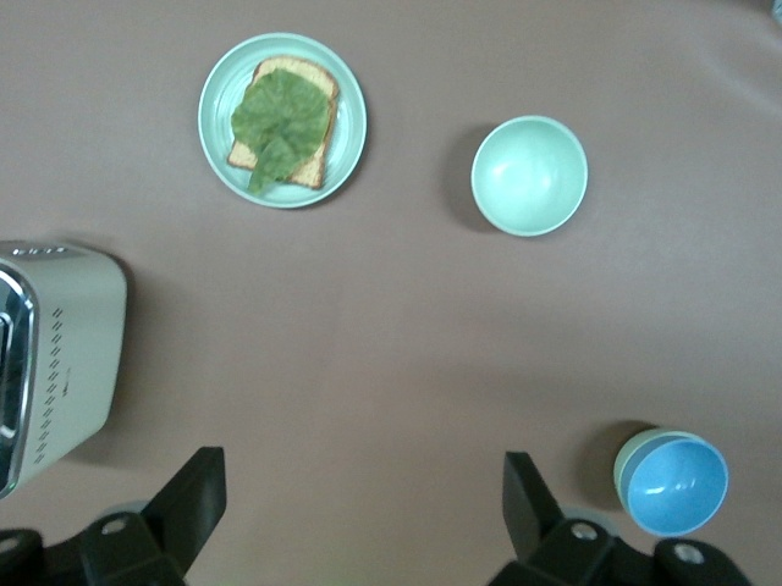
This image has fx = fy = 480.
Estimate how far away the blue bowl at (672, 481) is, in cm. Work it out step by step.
True span ~ 13.5 cm
Edge pixels: (633, 519), (709, 444)
Span in pixels = sqrt((709 - 633)**2 + (519 - 444)**2) = 107 px
Distance from the camera = focal length * true span / span in pixels = 480 * 13.5 / 107 = 60.6 cm
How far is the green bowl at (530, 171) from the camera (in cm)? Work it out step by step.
True span ~ 13.7 cm
Edge pixels: (529, 116), (529, 236)
Span in pixels = 236 - 116 = 120 px
Distance from the camera = focal length * true span / span in pixels = 480 * 13.7 / 120 = 54.8 cm
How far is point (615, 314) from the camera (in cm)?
62.8
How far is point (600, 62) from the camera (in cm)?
58.1
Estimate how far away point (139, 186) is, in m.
0.592
